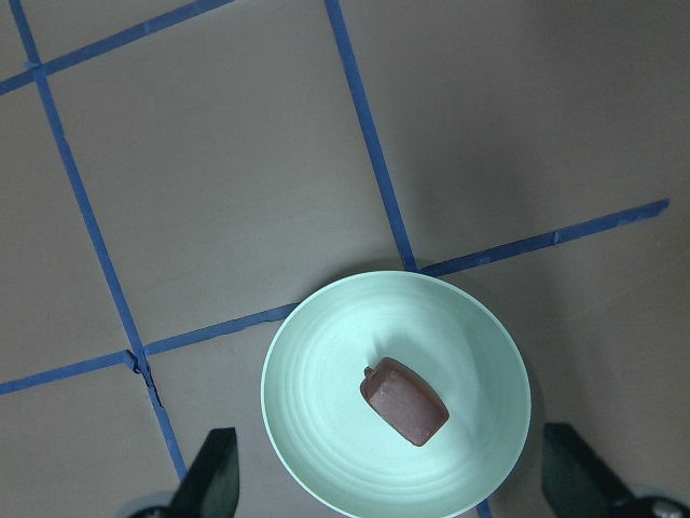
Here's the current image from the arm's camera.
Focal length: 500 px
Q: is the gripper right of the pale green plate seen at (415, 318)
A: no
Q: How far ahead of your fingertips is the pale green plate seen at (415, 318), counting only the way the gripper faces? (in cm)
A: 22.0 cm
